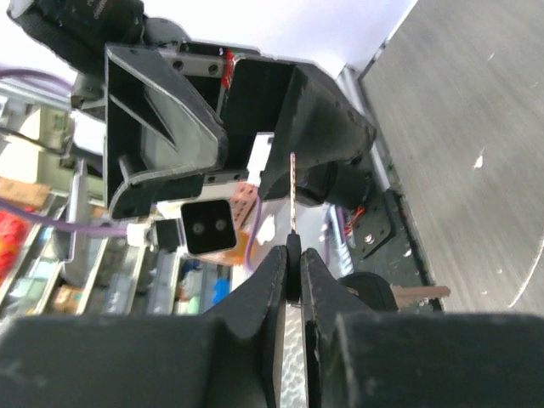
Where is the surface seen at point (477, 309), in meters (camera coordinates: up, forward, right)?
(-0.094, 0.310, 0.182)

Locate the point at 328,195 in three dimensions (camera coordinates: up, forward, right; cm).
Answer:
(1.1, 48.3, 7.6)

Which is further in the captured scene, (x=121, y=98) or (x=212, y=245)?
(x=212, y=245)

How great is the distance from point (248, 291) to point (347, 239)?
1.476 feet

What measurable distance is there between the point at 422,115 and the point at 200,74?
0.34 m

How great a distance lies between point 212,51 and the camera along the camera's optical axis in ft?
0.68

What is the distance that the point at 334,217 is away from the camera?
583mm

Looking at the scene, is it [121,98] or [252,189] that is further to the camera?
[252,189]

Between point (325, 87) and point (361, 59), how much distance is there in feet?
1.84

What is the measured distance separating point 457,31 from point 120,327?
1.699 ft

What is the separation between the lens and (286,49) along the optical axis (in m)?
0.69

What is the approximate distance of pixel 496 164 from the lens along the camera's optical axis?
0.33m

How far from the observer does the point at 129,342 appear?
33 millimetres

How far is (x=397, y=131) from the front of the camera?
0.50 metres

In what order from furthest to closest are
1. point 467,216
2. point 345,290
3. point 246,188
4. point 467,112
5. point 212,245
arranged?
point 246,188 > point 467,112 > point 467,216 > point 212,245 > point 345,290

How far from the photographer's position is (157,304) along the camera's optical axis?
3.71 metres

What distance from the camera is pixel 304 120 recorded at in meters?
0.21
